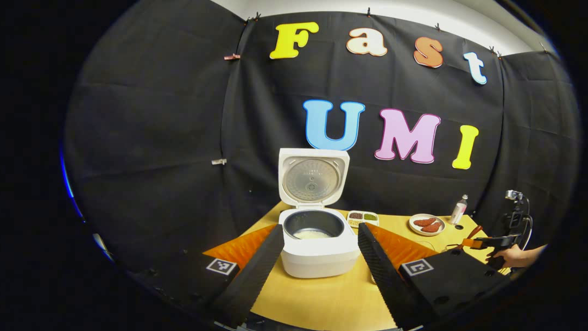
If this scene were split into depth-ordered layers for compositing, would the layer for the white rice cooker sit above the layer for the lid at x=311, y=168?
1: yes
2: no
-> 1
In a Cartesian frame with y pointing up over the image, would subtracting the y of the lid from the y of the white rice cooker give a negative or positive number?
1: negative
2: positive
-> 1
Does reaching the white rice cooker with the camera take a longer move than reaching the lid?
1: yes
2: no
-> 2
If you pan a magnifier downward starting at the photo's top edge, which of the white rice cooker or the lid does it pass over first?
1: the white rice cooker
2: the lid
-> 2
